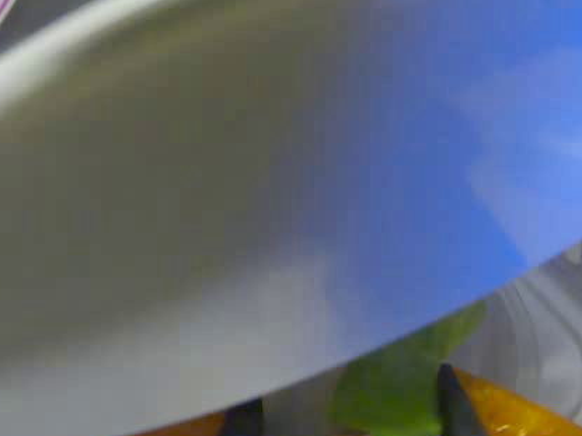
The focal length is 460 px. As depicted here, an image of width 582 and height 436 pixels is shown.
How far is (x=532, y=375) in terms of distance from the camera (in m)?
0.181

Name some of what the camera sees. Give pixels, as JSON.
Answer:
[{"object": "microwave", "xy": [281, 163]}]

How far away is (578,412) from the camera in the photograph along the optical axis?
15.4 centimetres

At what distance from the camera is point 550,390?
170 millimetres

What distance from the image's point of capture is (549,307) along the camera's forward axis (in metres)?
0.206

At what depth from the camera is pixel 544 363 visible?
182 mm

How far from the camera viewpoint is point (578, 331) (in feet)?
0.611
